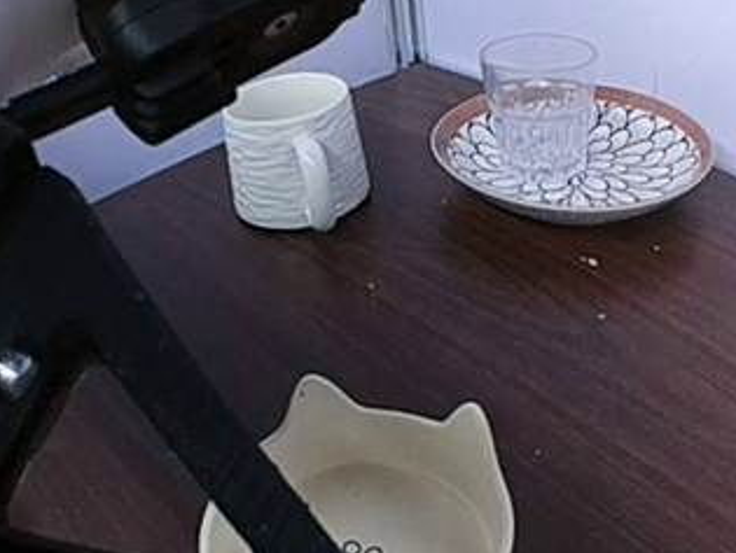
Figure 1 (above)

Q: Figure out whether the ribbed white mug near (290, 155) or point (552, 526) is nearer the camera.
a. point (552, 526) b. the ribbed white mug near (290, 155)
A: a
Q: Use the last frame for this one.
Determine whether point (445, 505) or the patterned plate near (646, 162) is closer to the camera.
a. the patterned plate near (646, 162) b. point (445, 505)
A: b
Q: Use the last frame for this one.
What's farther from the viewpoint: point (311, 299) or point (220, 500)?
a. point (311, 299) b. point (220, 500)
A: a
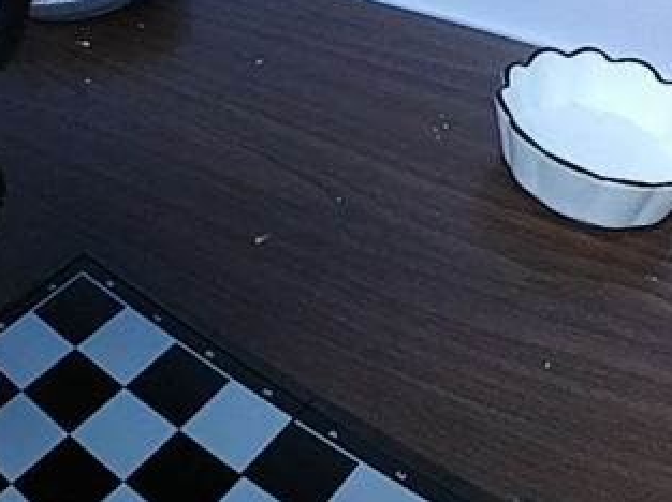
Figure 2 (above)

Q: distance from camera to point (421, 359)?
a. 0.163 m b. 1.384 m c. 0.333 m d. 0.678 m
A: c
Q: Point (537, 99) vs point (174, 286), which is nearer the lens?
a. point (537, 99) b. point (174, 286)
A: b
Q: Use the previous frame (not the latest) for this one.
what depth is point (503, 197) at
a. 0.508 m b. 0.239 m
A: a
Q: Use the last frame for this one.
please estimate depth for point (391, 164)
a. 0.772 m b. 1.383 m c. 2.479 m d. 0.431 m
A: d
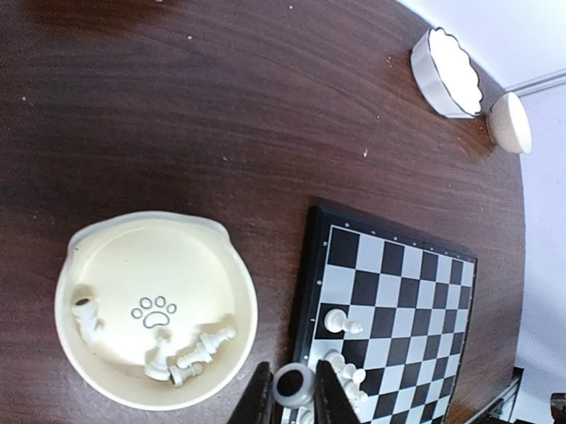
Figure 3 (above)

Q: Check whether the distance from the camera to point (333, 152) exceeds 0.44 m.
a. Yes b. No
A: b
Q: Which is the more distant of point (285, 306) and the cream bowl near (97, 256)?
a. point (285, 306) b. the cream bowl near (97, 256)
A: a
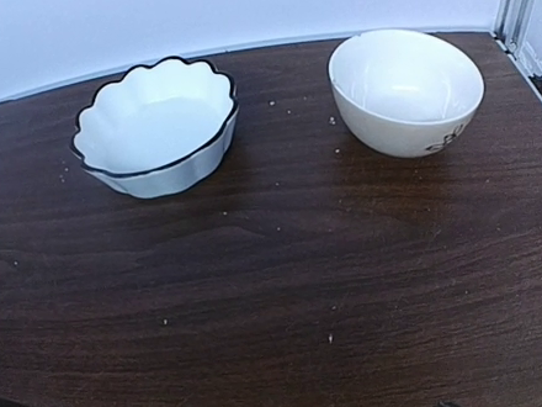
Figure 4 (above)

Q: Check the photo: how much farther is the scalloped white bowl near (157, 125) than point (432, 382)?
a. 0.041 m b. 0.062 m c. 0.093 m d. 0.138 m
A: d
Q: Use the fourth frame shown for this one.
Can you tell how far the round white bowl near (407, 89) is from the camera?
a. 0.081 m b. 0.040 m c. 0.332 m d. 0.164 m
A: c
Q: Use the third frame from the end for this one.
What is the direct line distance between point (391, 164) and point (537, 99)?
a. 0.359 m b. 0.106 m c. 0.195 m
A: b
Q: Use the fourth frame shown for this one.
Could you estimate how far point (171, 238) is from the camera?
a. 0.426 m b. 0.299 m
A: b
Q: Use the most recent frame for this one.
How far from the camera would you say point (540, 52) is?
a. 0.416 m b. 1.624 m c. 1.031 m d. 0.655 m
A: a
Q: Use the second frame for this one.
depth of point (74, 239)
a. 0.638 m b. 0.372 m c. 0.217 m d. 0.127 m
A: b
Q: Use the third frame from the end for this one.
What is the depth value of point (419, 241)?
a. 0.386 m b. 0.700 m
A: a
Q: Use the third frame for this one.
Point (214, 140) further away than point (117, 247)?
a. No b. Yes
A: b
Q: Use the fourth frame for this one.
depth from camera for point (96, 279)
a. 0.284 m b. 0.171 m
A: a
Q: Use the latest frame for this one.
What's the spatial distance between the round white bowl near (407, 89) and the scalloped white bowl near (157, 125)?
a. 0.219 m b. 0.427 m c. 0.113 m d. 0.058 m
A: a
